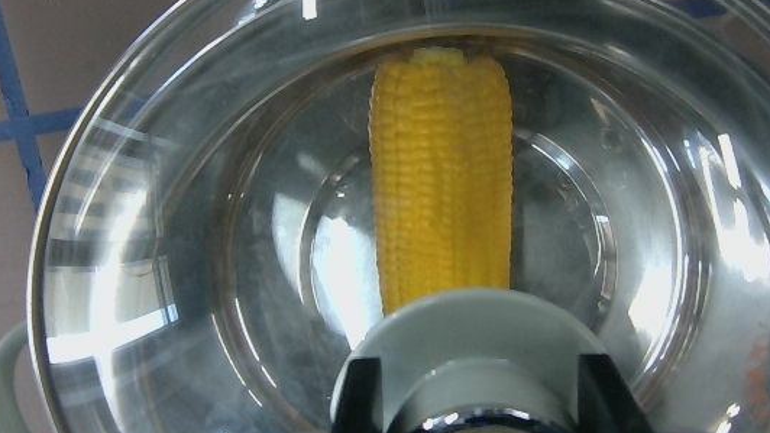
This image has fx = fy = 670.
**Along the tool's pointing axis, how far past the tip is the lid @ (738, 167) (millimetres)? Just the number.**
57

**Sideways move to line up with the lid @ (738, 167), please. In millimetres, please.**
right 86

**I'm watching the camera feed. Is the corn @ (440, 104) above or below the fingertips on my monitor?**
above

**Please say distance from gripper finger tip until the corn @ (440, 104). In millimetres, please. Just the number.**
95

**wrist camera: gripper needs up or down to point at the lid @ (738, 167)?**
up

